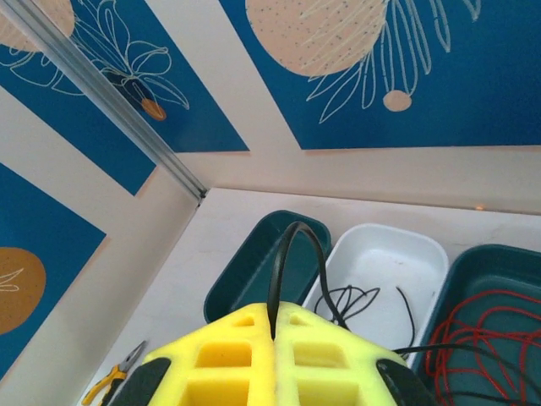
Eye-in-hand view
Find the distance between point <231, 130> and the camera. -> 65.5 centimetres
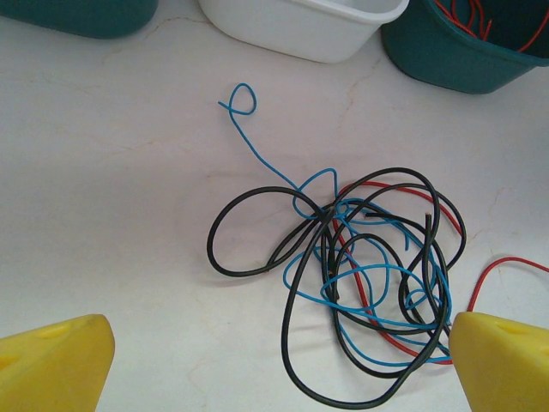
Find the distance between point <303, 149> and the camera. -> 25.4 centimetres
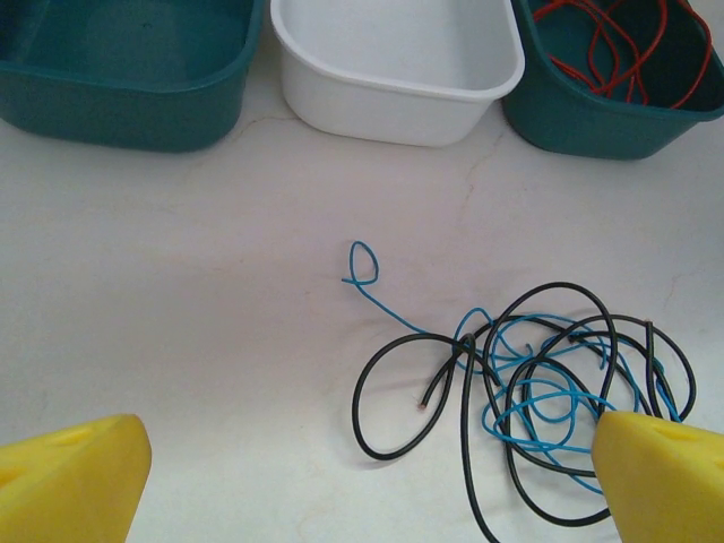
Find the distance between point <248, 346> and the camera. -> 23.5 centimetres
